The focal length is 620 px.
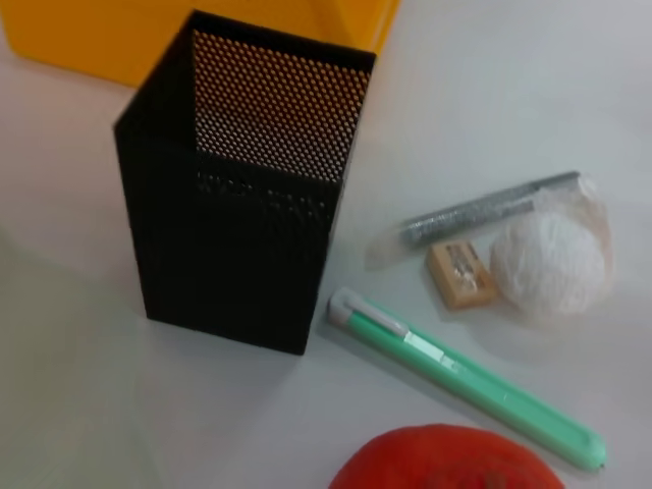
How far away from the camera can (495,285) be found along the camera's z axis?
29.6 cm

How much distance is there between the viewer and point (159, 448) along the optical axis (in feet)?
0.791

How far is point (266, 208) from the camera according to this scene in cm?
20.0

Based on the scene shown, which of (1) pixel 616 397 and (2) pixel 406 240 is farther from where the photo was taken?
(2) pixel 406 240

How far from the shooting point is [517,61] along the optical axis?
1.410 feet

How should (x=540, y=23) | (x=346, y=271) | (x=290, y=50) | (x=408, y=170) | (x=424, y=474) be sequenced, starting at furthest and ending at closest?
(x=540, y=23)
(x=408, y=170)
(x=346, y=271)
(x=290, y=50)
(x=424, y=474)

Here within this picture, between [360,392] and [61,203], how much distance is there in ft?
0.566

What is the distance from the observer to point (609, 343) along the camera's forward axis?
297 millimetres

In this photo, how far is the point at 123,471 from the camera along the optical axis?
23.4 cm

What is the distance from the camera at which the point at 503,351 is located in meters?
0.287

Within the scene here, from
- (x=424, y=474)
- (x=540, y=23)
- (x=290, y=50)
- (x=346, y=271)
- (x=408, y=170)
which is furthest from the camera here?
(x=540, y=23)

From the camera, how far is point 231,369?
0.868 feet

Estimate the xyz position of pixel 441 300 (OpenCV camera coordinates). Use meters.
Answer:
(0.059, 0.026, 0.300)

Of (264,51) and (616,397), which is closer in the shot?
(264,51)

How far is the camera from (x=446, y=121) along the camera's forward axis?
382 mm

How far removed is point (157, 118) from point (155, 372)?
0.352 ft

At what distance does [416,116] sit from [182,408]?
0.743 feet

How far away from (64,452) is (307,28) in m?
0.210

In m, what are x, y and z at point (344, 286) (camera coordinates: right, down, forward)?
(0.012, 0.019, 0.298)

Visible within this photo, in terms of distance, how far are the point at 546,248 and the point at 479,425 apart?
0.271ft

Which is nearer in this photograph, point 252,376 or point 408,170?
point 252,376

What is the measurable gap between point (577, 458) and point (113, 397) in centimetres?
18.8

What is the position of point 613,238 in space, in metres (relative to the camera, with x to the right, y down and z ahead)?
(0.159, -0.004, 0.338)
